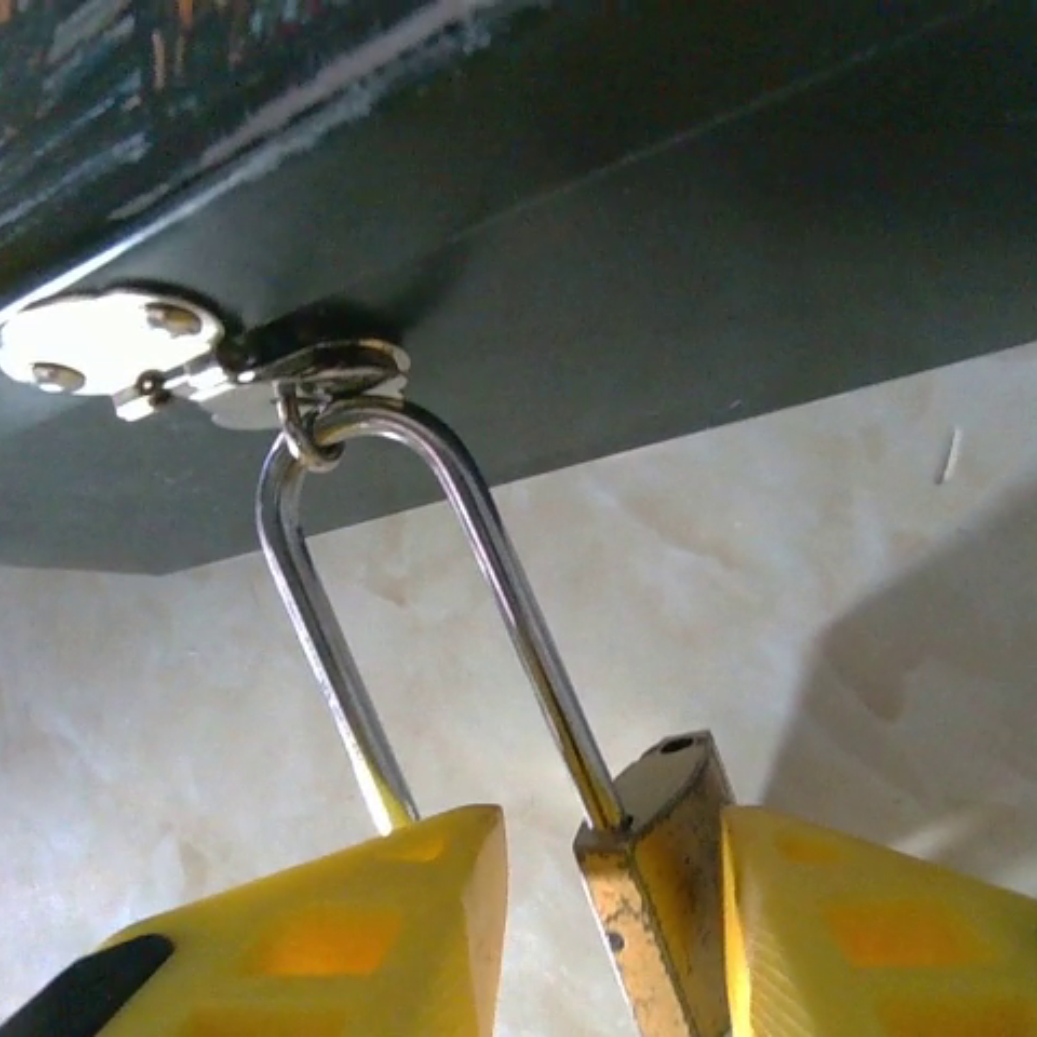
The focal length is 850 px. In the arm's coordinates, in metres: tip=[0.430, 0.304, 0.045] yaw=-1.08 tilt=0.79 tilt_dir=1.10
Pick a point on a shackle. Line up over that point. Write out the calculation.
Shackle: at (364, 415)
Going straight down, the gripper lands at: (613, 848)
Offset right in the picture ≈ -0.014 m
Offset up in the picture ≈ 0.045 m
Picture right, in the arm's axes = (cos(yaw), sin(yaw)) = (cos(-1.08), sin(-1.08)) = (0.471, -0.882)
Picture up, in the arm's axes = (-sin(yaw), cos(yaw)) = (0.882, 0.471)
Move = offset right * picture right + offset up * picture up = -0.014 * (0.471, -0.882) + 0.045 * (0.882, 0.471) = (0.033, 0.034) m
Goal = tip + move = (0.430, 0.304) + (0.033, 0.034) = (0.463, 0.338) m
Distance to move = sqrt(0.033^2 + 0.034^2) = 0.047 m
Already lined up (within 0.02 m)? 0.047 >= 0.02, so no
